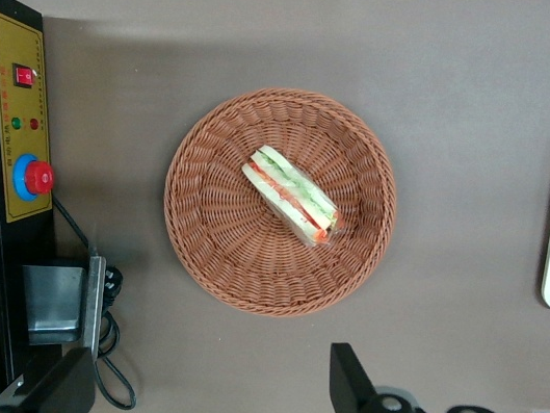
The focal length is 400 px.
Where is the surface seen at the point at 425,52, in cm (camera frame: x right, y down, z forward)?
(19.8, -20.2, 53.0)

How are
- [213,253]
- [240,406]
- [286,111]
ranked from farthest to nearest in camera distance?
[240,406] → [213,253] → [286,111]

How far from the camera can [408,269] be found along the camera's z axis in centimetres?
58.1

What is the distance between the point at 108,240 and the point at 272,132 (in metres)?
0.282

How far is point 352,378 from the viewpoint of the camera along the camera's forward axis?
119 millimetres

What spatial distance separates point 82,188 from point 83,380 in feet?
1.592

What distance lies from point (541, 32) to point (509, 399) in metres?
0.532

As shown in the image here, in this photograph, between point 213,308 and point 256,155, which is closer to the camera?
point 256,155

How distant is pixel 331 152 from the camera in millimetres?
539

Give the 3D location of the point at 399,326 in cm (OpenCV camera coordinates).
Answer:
(18.5, 17.7, 59.7)

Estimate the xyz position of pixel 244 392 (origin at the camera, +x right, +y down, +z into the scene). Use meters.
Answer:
(-0.047, 0.287, 0.618)

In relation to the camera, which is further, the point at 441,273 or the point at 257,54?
the point at 441,273

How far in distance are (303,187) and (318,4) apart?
24.7 cm

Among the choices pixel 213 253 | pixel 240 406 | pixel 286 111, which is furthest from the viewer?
pixel 240 406

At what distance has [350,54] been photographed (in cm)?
53.1

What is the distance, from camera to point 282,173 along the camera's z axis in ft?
1.593

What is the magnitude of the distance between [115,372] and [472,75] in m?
0.663

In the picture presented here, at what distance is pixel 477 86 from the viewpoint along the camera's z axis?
0.536 meters

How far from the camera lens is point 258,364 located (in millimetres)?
609

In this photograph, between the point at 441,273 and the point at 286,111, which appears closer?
the point at 286,111

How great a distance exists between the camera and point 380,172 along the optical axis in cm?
50.0

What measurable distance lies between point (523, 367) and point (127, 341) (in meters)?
0.601

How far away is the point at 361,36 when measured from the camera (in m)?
0.527
